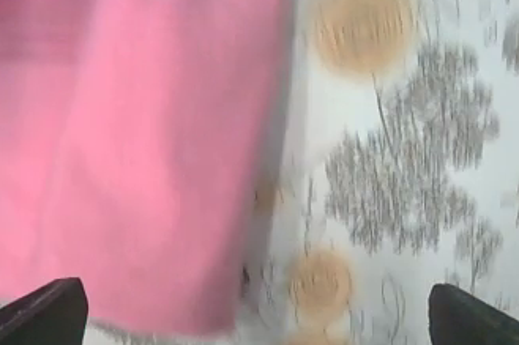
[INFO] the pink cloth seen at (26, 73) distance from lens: 268 mm
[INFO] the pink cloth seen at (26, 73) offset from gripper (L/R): 102 mm to the left
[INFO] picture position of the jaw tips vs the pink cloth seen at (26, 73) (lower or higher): lower
